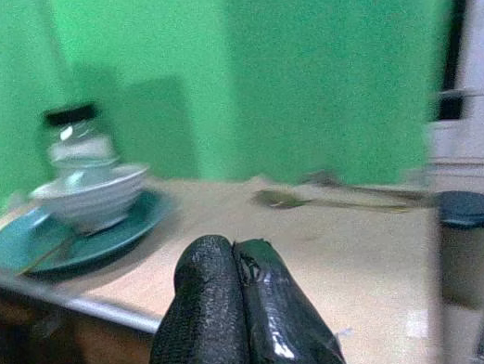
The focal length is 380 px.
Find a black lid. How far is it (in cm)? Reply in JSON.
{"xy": [83, 111], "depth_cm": 62.7}
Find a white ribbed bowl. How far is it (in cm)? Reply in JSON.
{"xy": [92, 207], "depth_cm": 45.9}
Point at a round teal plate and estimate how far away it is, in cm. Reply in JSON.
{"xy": [30, 235], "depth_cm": 51.7}
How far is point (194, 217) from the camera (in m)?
0.51
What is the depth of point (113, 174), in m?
0.51
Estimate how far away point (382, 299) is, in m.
0.30
